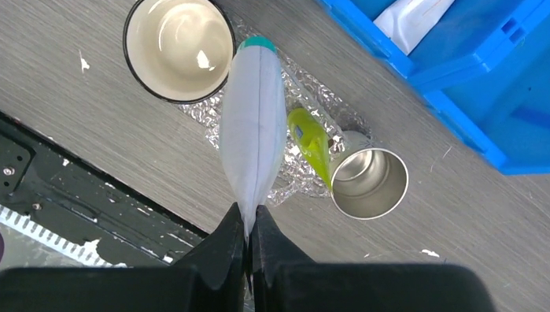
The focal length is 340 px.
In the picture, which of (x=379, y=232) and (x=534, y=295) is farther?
(x=534, y=295)

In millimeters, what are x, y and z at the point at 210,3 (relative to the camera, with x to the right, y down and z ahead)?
(-49, -115, 258)

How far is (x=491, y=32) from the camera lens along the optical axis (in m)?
0.27

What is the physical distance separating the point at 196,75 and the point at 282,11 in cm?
13.4

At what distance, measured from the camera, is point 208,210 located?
0.43 meters

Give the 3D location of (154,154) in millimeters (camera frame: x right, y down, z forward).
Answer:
(-144, -2, 397)

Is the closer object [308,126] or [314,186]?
[308,126]

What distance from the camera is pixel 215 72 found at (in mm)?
280

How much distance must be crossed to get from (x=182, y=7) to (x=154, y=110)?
14.8 cm

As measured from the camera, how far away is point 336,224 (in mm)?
452

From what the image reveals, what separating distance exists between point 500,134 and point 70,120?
1.611 ft

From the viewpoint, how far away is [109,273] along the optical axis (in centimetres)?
3.2

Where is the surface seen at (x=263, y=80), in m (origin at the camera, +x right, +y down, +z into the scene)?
(-0.006, -0.036, 0.165)

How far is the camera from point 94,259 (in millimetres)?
436

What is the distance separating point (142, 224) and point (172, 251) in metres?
0.06

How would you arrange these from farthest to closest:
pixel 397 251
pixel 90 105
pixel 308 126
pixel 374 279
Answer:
pixel 397 251 → pixel 90 105 → pixel 308 126 → pixel 374 279

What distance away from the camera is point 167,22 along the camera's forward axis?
26.7 centimetres

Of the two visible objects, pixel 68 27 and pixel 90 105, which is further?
pixel 90 105

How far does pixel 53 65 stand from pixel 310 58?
0.28 meters

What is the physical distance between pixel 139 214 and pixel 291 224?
19.6 cm

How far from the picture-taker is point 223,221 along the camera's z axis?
114 mm

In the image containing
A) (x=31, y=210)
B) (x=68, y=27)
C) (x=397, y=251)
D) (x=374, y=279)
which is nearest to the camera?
(x=374, y=279)

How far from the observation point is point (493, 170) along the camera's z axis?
1.460 feet
